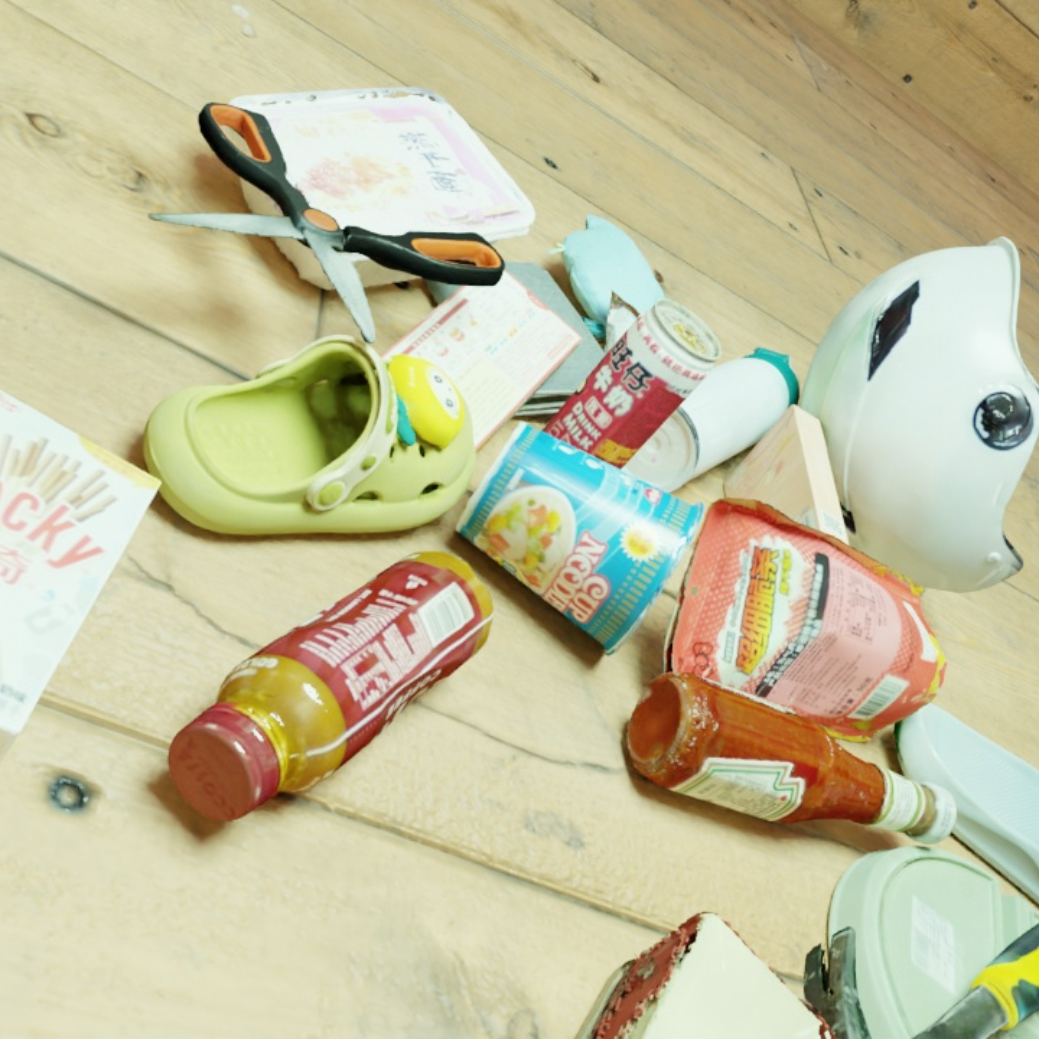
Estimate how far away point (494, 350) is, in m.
0.780
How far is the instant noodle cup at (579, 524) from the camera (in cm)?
71.9
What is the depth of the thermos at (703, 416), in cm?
95.5
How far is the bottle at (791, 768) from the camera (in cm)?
71.5
